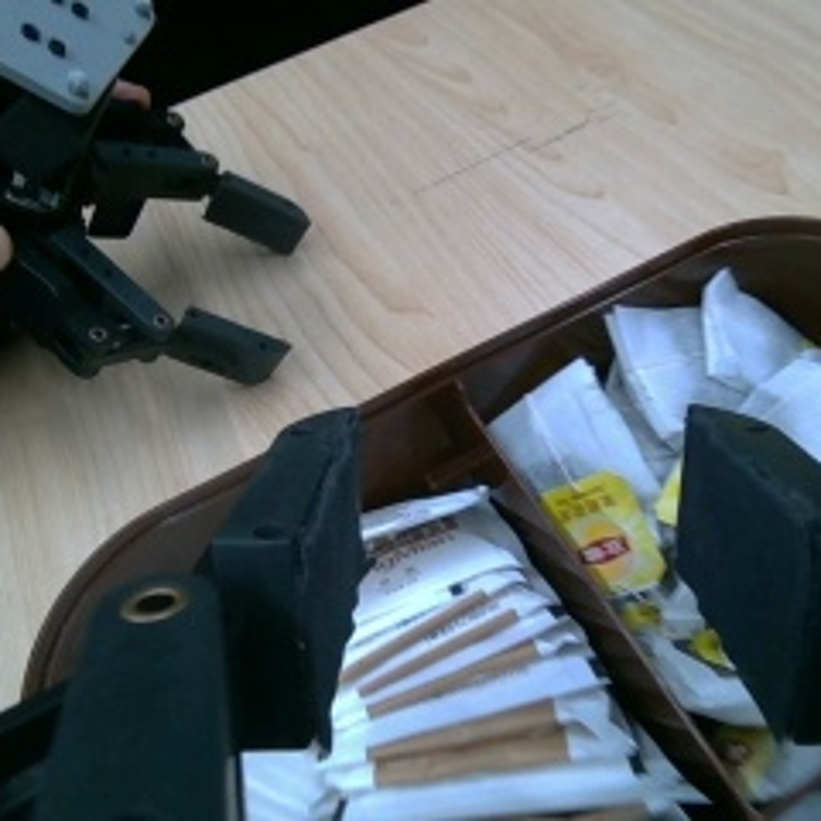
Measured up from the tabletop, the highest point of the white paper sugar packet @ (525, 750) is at five centimetres.
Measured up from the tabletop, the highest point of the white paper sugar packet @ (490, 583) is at four centimetres.
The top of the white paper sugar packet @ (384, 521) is three centimetres above the tabletop.
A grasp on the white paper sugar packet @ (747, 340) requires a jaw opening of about three centimetres.
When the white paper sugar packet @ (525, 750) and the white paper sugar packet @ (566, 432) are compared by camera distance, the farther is the white paper sugar packet @ (566, 432).
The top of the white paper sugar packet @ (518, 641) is four centimetres above the tabletop.
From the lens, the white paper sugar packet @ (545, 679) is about seventeen centimetres away.
